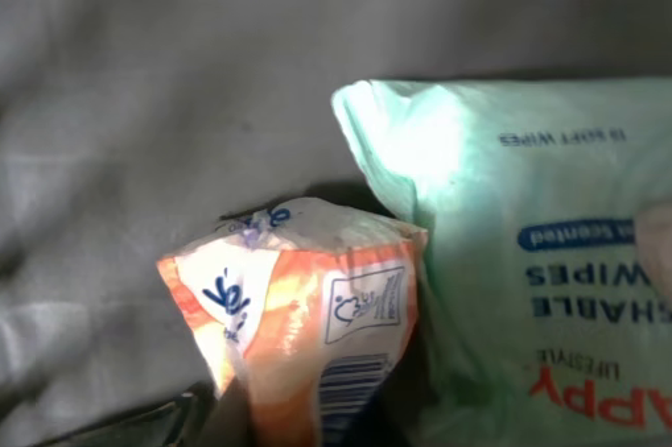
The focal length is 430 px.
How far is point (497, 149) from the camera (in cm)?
8.4
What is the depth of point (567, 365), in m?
0.084
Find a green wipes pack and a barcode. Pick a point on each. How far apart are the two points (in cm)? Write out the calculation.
Green wipes pack: at (522, 166), depth ≈ 8.3 cm
Barcode: at (355, 373), depth ≈ 7.1 cm
Offset across the image ≈ 5.0 cm
Depth offset = 8.3 - 7.1 = 1.2 cm
Distance = sqrt(offset across the image^2 + depth offset^2) = sqrt(5.0^2 + 1.2^2) = 5.1 cm
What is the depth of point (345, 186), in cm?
10.2
